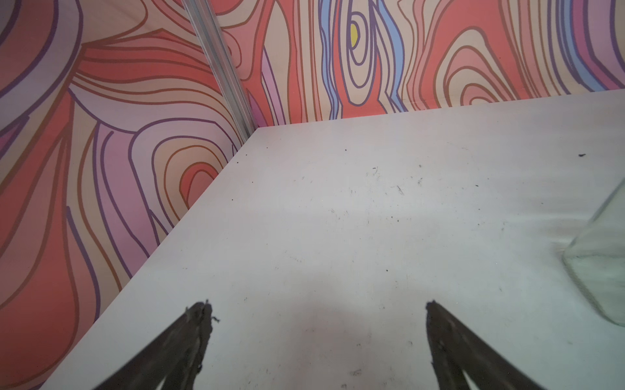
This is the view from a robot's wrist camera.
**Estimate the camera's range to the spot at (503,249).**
195 mm

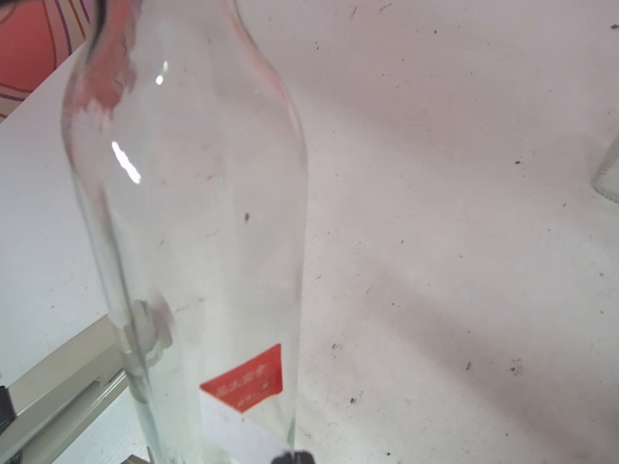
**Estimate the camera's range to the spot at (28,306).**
319 mm

